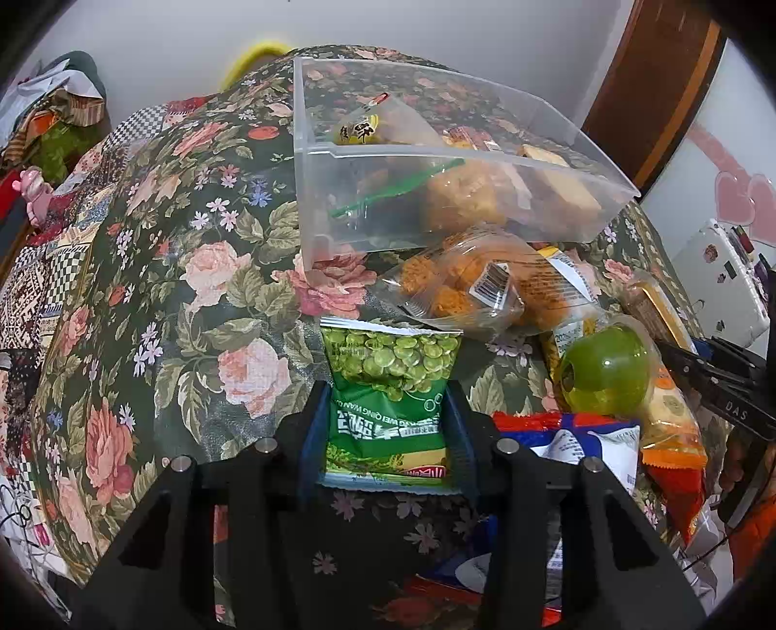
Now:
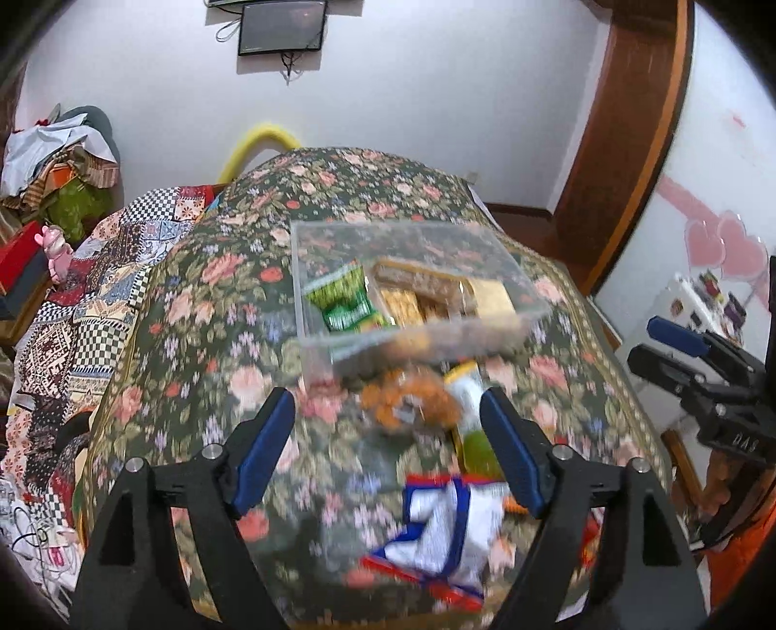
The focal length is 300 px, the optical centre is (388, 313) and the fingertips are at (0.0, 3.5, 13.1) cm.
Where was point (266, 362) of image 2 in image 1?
[244, 234]
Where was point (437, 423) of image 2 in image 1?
[531, 318]
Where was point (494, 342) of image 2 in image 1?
[570, 225]
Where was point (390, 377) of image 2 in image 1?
[451, 242]
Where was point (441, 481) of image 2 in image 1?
[544, 425]
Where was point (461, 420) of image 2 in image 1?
[566, 316]
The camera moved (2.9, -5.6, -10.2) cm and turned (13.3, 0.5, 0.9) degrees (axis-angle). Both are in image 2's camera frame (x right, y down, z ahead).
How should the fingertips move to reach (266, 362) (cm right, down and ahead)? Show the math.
Same point in image 1: (244, 234)
Lens distortion: too large to triangulate
Depth ≈ 27.4 cm
Right of the camera ≈ -12.0 cm
Down from the camera ≈ 4.8 cm
From the fingertips = (right, down, depth) − fingertips = (-12.0, 4.8, 27.4) − (0.0, 3.5, 13.1) = (-12.0, 1.3, 14.3) cm
Would closing now pinch that exact spot? no
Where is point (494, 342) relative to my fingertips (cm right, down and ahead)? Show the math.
Same point in image 1: (570, 225)
Lens distortion: too large to triangulate
Depth ≈ 30.8 cm
Right of the camera ≈ 11.5 cm
Down from the camera ≈ 3.2 cm
From the fingertips = (right, down, depth) − fingertips = (11.5, 3.2, 30.8) − (0.0, 3.5, 13.1) = (11.5, -0.3, 17.7) cm
Would closing now pinch that exact spot? no
